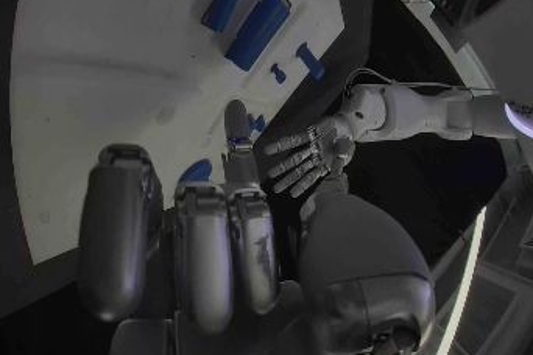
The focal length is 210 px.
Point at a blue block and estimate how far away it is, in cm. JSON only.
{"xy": [271, 11], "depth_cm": 16.6}
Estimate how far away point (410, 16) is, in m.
1.081
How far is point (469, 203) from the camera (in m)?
1.010
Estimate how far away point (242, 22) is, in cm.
17.8
